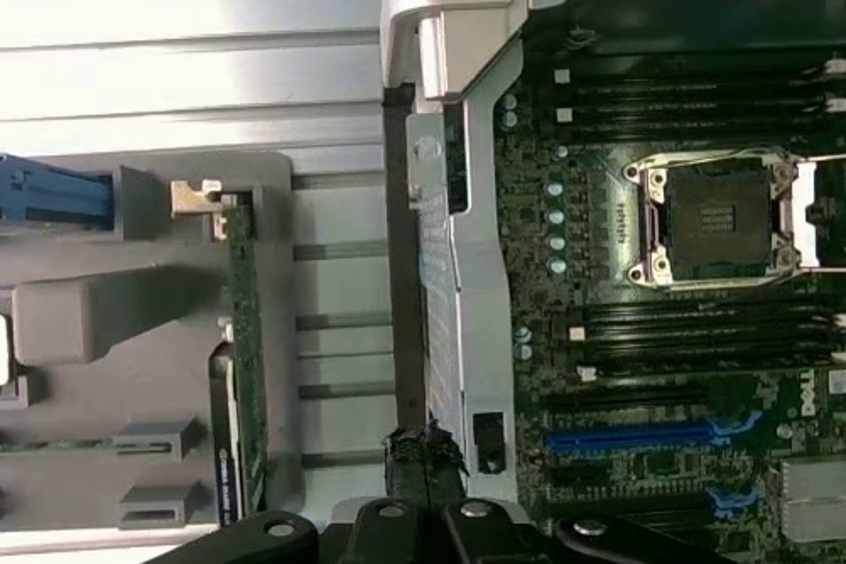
[request] Would the NumPy slice img[:, img.shape[1] // 2:] include the CPU socket?
[reply] yes
[request] If the image were mirrored left to right before planning, on which side, left or right, would the CPU socket appear?
[reply] left
